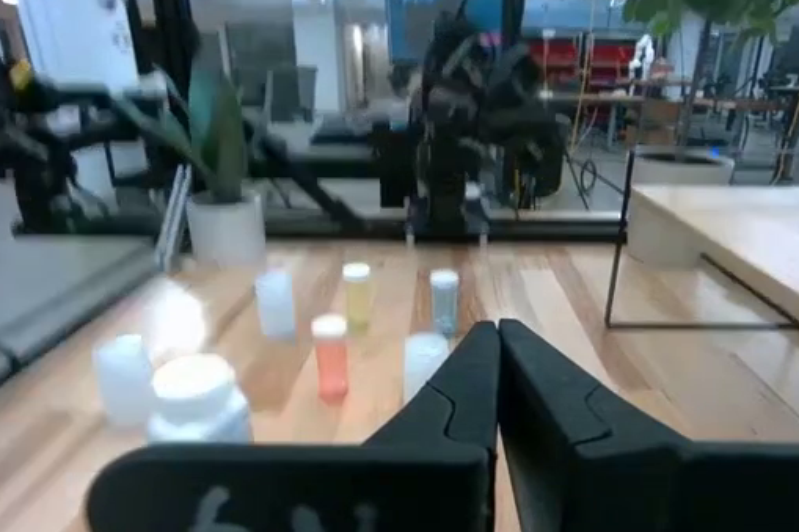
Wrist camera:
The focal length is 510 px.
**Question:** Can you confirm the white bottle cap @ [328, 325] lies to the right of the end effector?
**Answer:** nope

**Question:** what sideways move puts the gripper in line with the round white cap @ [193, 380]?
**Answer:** 5.7 inches to the left

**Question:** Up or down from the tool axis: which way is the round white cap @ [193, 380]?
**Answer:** down

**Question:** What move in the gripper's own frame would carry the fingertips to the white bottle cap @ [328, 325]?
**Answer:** 3.9 inches to the left, 4.9 inches down and 9.4 inches forward

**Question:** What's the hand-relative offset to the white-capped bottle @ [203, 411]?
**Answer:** 5.5 inches to the left, 4.6 inches down and 5.0 inches forward

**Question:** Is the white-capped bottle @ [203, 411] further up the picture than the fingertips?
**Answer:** nope

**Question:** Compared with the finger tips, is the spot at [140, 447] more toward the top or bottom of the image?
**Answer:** bottom

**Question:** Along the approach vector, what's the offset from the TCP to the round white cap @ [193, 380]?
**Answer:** roughly 5.2 inches

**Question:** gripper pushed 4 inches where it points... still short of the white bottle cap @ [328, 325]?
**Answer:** yep

